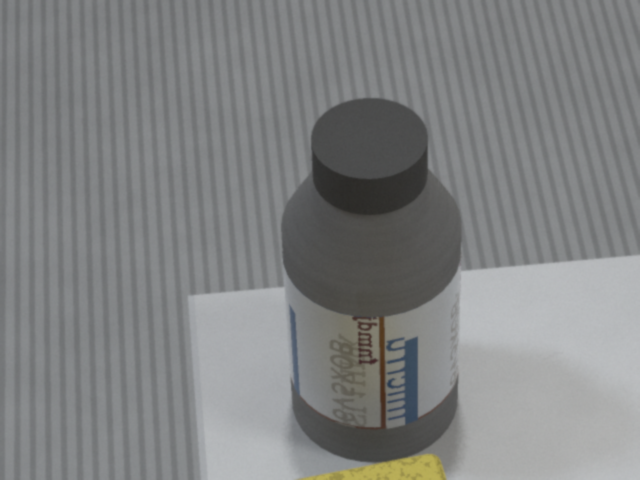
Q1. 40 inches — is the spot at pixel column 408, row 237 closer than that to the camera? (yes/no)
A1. yes

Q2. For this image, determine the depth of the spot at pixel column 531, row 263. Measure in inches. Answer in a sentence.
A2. In this image, the depth of the spot at pixel column 531, row 263 is roughly 65.9 inches.

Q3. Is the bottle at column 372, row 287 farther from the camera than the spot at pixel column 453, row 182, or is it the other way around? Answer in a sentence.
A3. From the camera's viewpoint, the farther of the bottle at column 372, row 287 and the spot at pixel column 453, row 182 is the spot at pixel column 453, row 182.

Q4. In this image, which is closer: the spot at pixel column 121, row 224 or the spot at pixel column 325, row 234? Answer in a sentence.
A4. Comparing how far the spot at pixel column 121, row 224 and the spot at pixel column 325, row 234 are from the camera, the nearer is the spot at pixel column 325, row 234.

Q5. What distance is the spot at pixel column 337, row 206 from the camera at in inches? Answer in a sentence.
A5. As far as I can tell, the spot at pixel column 337, row 206 is 22.5 inches from the camera.

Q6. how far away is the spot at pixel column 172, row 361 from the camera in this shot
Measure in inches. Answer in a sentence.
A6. Looking through the camera, the spot at pixel column 172, row 361 is about 63.7 inches away.

